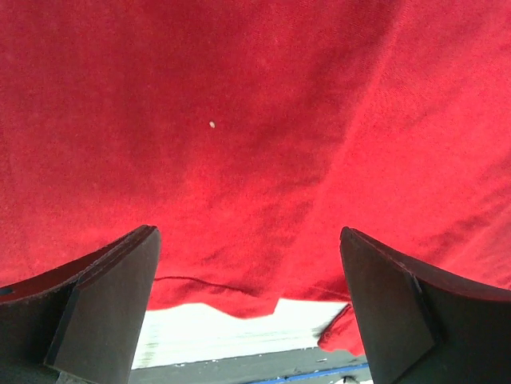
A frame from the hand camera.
Taken left-right from the claw, the red fabric at (359,114) is located 5.9 cm right.
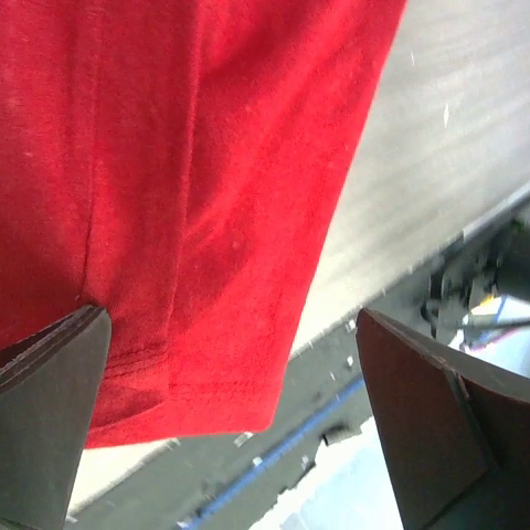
Taken left-right from the claw, the red fabric at (140,159) is located 2.9 cm left.
